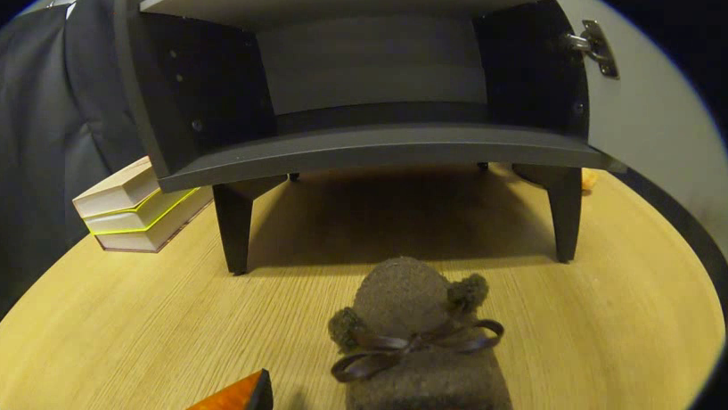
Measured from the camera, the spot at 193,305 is 21.0 centimeters away.
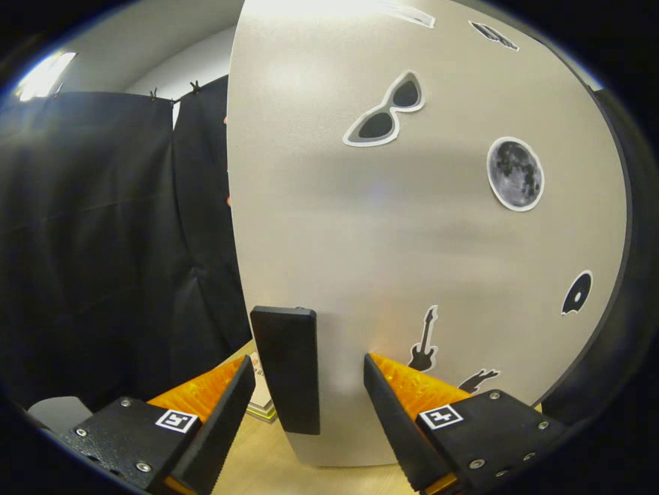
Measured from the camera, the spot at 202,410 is 7.0 centimeters away.
